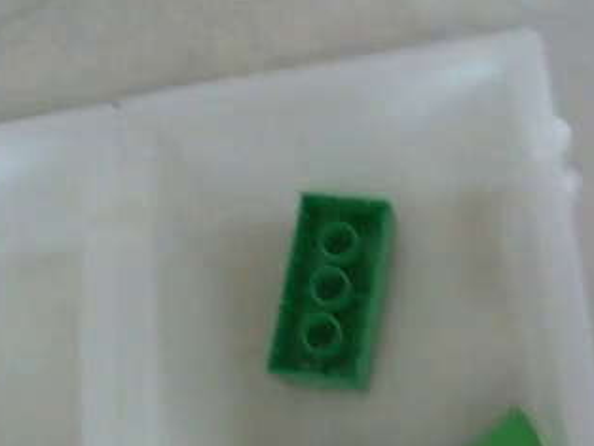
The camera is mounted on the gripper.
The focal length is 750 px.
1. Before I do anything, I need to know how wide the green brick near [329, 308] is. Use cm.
3.3 centimetres.
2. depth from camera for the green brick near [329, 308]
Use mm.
247 millimetres.
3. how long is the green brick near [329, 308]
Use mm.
65 millimetres.
